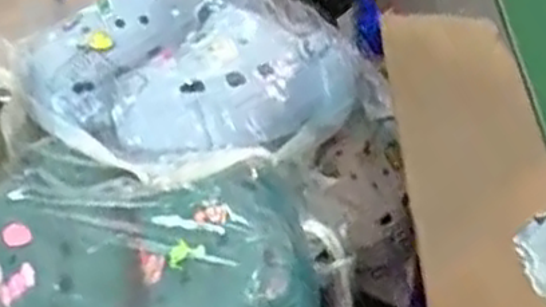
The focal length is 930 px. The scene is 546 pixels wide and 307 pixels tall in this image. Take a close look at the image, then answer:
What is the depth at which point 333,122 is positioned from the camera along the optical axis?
33.89 inches

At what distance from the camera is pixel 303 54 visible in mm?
847

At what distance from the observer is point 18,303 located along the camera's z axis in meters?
0.670

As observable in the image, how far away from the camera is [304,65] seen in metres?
0.843

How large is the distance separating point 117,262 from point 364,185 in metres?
0.320

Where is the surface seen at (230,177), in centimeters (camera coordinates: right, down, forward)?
(-3.2, 1.8, 71.1)

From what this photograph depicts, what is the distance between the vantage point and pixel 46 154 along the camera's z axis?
760mm

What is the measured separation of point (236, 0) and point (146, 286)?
12.82 inches

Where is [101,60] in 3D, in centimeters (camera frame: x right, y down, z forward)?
(-15.0, -8.0, 80.8)

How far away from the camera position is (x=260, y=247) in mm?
652

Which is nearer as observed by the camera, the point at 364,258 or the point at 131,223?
the point at 131,223

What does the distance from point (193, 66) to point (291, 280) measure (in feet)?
0.749

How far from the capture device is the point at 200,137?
760 mm

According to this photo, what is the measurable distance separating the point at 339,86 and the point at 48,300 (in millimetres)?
344

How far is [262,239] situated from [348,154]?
290 millimetres

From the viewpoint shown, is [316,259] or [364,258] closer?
[316,259]

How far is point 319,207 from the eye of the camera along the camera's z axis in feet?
2.666

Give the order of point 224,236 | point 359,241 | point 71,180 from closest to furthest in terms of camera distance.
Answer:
point 224,236 < point 71,180 < point 359,241

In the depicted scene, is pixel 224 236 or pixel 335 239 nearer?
pixel 224 236

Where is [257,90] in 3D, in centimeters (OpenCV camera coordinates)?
(-1.3, -5.3, 77.9)

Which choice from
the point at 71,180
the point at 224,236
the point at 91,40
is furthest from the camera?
the point at 91,40

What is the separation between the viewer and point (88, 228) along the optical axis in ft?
2.271

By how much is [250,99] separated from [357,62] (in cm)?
16.9
